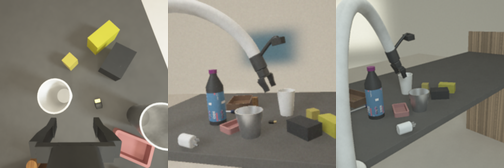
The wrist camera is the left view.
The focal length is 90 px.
Operator: Going by depth from the camera, is point <155, 49> the nearer one relative to the cup seen at <159, 124>? Return JSON.
Robot: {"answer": false}
Operator: Give the depth of the block seen at <70, 61> relative to the camera. Report lengths in centimetres. Return JSON.
Robot: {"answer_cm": 24.2}
Operator: Any idea how far the tray seen at <135, 148> is from the cup seen at <159, 124>, in centimetres? Return JSON.
Robot: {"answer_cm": 8.6}
Operator: Based on this photo, what's the distance between the block seen at <70, 61> and point <119, 37>, in centimetres? Return JSON.
Robot: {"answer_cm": 17.7}
Operator: distance camera point <136, 81>
Report lengths in centimetres. Return JSON.
Robot: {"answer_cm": 27.1}
Operator: Check whether the tray seen at <135, 148> lies at a greater depth than the cylinder seen at <32, 164>. Return JSON.
Robot: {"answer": true}
